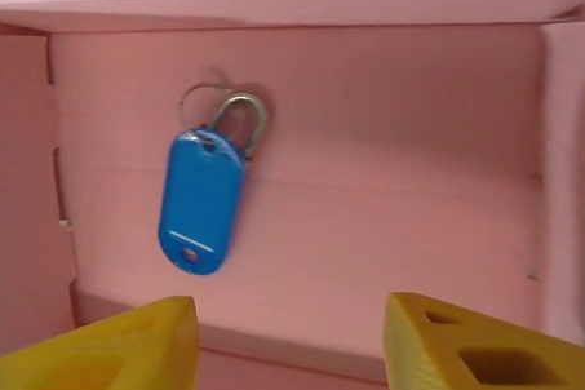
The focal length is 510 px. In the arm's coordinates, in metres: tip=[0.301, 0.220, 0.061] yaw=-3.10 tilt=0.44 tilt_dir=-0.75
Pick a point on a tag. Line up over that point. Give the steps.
Tag: pixel (203, 198)
Where the gripper would land: (345, 233)
Error right in the picture ~ -0.038 m
Error up in the picture ~ 0.010 m
Picture right, in the arm's axes = (cos(yaw), sin(yaw)) = (cos(-3.10), sin(-3.10)) = (-0.999, -0.042)
Picture up, in the arm's axes = (-sin(yaw), cos(yaw)) = (0.042, -0.999)
Move = error right * picture right + error up * picture up = -0.038 * (-0.999, -0.042) + 0.010 * (0.042, -0.999) = (0.038, -0.008) m
Goal = tip + move = (0.301, 0.220) + (0.038, -0.008) = (0.339, 0.212) m
Distance to move = sqrt(0.038**2 + (-0.008)**2) = 0.039 m
Already lined up (within 0.02 m)? 0.039 >= 0.02, so no
